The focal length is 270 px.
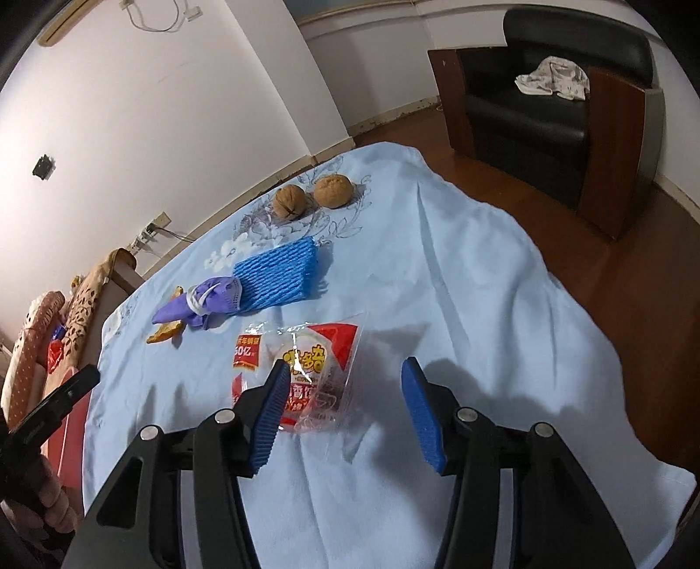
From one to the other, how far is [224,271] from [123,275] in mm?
893

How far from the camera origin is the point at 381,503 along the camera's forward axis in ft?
0.321

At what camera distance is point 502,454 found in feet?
0.199

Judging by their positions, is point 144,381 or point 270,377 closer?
point 270,377

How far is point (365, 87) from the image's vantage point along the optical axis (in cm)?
144.7

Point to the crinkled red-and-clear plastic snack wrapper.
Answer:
[302,377]

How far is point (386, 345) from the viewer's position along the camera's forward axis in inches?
5.80

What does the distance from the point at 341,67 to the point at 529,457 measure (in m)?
1.987

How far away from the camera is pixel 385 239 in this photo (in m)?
0.195

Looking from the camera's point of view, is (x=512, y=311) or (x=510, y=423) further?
(x=512, y=311)

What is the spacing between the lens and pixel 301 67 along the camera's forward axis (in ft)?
3.509

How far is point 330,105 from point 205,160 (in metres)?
0.814

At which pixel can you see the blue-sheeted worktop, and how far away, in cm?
(460, 298), 14.4 cm

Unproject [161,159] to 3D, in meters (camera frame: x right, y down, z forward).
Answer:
(-1.112, -0.821, 1.161)

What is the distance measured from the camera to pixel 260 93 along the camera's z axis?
3.860ft

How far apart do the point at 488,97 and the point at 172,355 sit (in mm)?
1158

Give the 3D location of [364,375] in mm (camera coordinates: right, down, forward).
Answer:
(9, 42, 142)

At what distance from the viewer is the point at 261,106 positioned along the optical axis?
4.060 ft

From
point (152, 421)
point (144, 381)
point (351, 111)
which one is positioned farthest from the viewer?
point (351, 111)
